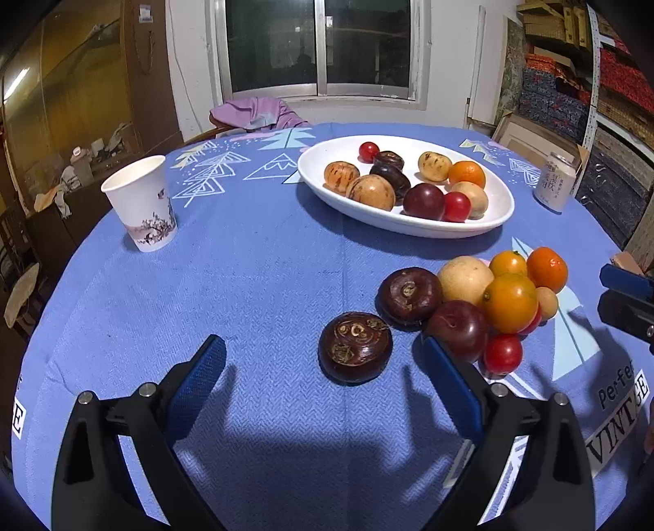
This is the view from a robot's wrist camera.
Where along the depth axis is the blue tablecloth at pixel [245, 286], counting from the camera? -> 18.2 centimetres
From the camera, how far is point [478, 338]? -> 11.1 centimetres
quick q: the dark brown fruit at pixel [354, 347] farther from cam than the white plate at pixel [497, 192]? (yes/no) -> No
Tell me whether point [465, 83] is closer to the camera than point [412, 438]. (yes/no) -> No
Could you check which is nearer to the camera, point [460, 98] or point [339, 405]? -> Point [339, 405]
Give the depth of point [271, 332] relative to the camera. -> 15.4 centimetres
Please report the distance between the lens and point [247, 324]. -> 15.8 centimetres
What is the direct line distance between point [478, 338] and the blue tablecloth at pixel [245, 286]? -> 15.8 centimetres
